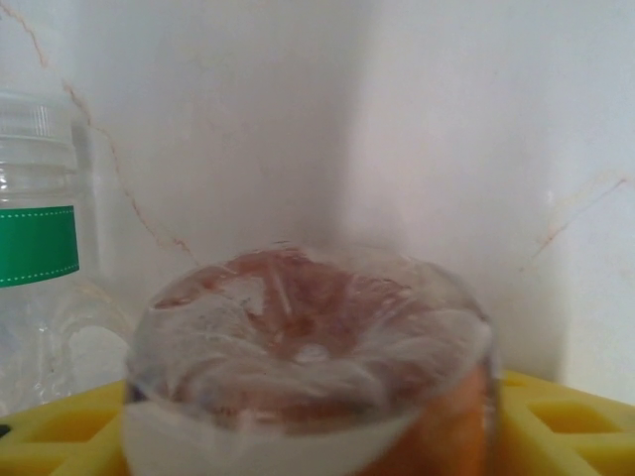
Point (86, 356): more than 0.06 m from the lens or not? Answer yes or no.

Yes

What is the distance between point (86, 109) and point (316, 76), measured point to point? (in m)

0.080 m

Locate a brownish bottle with one point. Don't guess: give "skip" if it isn't shown.

(309, 337)

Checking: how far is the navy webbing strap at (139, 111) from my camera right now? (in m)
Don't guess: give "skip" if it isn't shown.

skip

